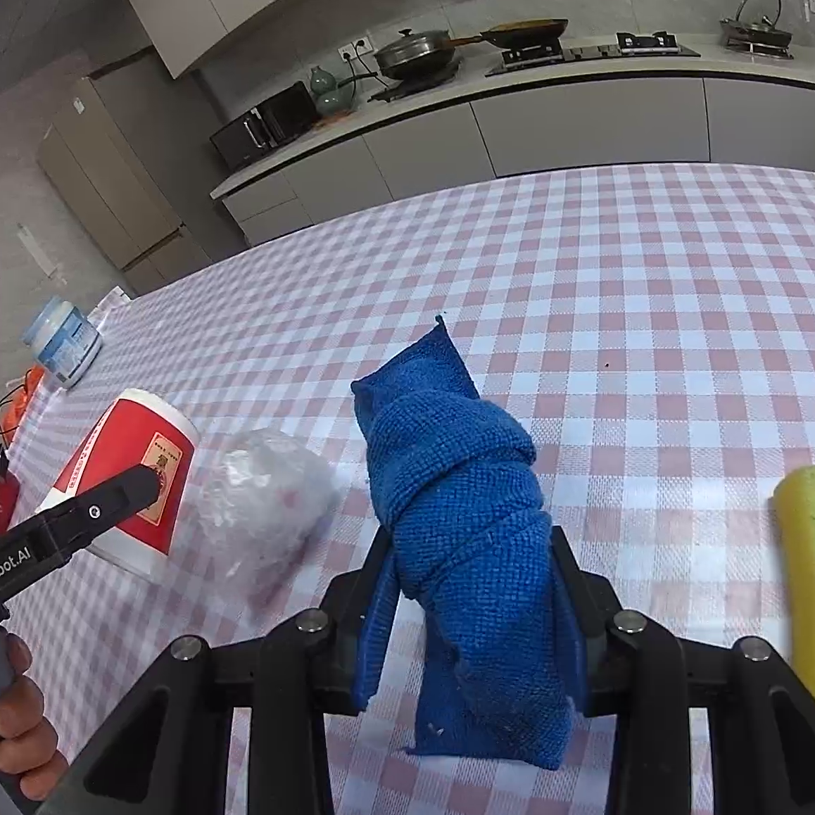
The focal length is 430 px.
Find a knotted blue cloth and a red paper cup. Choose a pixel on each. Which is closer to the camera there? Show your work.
Knotted blue cloth: pixel (452, 483), depth ~ 10.4 cm
Red paper cup: pixel (143, 428), depth ~ 15.7 cm
Depths: 10.4 < 15.7
Closer: knotted blue cloth
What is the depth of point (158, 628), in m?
0.197
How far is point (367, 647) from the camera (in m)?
0.073
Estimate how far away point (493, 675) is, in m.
0.090
